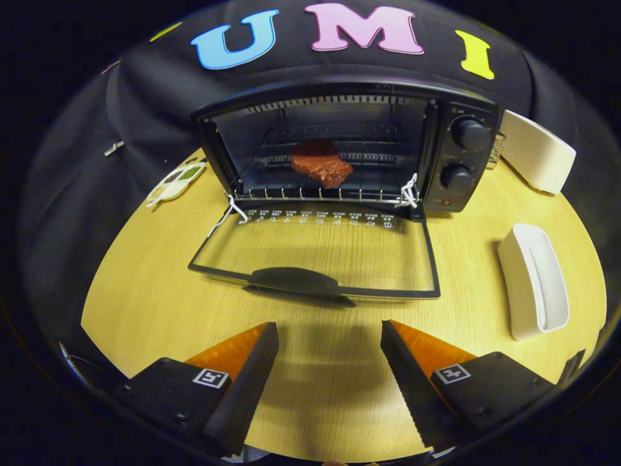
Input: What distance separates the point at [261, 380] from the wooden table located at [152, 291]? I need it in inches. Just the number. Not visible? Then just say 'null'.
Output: 11.4
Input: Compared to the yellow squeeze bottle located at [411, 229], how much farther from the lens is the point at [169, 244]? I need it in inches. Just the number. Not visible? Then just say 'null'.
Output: null
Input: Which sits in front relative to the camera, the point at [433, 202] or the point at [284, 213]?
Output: point at [433, 202]
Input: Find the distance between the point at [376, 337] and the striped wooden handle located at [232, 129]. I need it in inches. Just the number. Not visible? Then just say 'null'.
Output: null
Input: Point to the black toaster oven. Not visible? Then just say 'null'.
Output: [462, 155]
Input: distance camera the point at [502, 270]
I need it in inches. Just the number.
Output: 7.1
